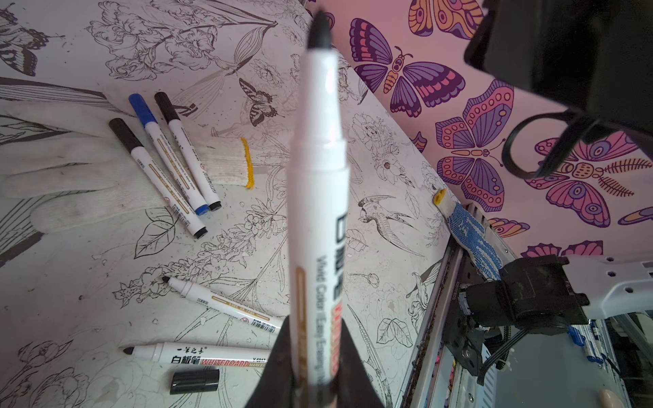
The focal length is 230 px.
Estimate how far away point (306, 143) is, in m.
0.043
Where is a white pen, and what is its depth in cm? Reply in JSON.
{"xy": [318, 169], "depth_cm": 4.4}
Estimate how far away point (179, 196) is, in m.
0.231
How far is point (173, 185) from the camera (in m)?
0.239
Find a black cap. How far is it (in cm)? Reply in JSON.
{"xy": [189, 381], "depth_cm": 17.9}
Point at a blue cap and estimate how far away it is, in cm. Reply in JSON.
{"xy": [141, 109], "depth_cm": 24.1}
